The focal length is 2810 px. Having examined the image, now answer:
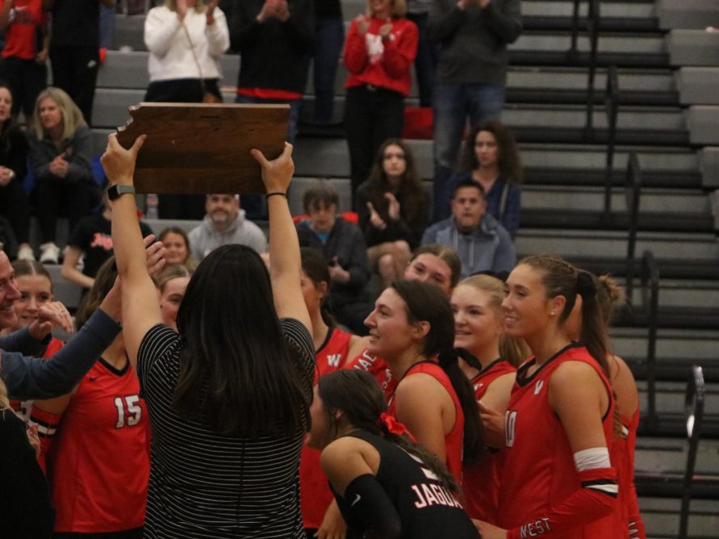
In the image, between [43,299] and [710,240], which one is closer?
[43,299]

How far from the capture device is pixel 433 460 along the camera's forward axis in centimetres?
859

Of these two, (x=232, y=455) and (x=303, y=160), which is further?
(x=303, y=160)

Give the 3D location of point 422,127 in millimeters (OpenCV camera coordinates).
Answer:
(490, -1102, 21866)

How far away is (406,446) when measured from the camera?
28.3 feet

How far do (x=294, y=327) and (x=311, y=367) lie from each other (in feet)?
0.56

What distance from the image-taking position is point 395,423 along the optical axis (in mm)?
8709

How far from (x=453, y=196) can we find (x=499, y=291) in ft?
22.9

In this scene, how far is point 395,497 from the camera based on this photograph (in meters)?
8.29

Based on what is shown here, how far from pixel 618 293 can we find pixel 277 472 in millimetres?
3277

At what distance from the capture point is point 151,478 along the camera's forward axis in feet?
25.0

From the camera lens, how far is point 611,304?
10.2 metres

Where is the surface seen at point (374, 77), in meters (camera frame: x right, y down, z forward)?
(0.11, -1.37, 20.01)

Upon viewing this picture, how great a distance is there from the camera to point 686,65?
74.9ft

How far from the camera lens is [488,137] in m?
18.4

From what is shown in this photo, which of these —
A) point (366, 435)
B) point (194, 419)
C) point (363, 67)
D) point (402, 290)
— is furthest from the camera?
point (363, 67)

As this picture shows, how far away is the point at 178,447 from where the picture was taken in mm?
7308

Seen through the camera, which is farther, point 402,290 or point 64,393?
point 402,290

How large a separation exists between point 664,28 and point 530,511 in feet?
48.6

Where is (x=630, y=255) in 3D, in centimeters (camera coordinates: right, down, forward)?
(184, -10, 1908)

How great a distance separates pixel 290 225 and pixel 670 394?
10715 millimetres

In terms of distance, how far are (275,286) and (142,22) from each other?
15.7 m

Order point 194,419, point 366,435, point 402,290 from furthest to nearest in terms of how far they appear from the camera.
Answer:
point 402,290 > point 366,435 > point 194,419
